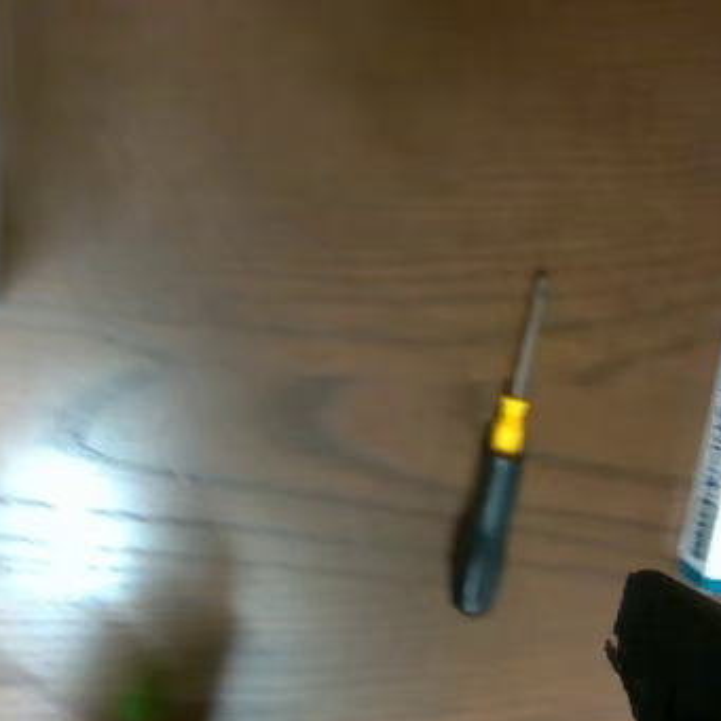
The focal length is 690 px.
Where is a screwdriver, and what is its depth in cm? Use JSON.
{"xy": [483, 535], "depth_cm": 29.3}
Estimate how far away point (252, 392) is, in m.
0.292
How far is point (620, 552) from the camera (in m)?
0.313
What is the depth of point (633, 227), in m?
0.278
